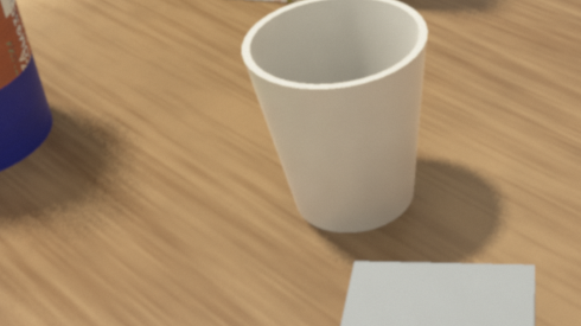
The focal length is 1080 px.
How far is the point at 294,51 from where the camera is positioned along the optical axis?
45.8 cm

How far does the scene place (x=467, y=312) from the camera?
0.347m

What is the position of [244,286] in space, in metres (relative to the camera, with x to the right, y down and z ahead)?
(-0.018, 0.049, 0.434)

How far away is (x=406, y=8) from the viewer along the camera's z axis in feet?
1.434

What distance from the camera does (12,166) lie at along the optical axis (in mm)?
525

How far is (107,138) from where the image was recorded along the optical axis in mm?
534

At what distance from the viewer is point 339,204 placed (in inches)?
17.31

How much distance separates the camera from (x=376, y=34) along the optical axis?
45.5 centimetres

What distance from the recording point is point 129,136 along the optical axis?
20.94 inches

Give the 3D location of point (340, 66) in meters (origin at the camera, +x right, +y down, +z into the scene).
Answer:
(0.022, -0.042, 0.467)

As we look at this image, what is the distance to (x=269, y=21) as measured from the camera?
44.5 cm
